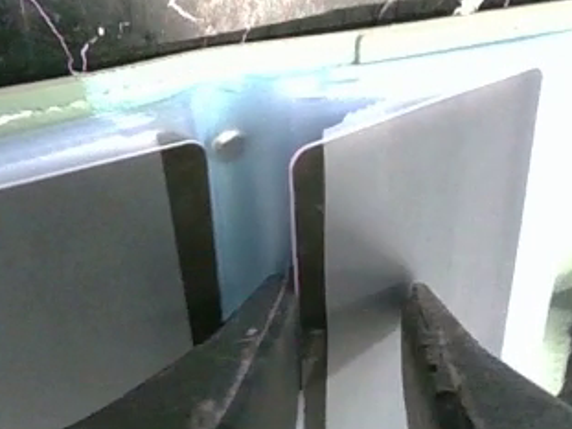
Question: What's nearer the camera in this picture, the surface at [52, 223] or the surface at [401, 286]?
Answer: The surface at [52, 223]

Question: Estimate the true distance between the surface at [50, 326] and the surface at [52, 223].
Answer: 0.018 m

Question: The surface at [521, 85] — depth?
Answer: 0.149 m

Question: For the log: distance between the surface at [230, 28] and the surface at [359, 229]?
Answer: 0.041 m

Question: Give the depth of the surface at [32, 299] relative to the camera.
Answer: 0.126 m

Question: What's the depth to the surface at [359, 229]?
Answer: 0.141 m

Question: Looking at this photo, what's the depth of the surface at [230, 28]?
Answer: 0.126 m

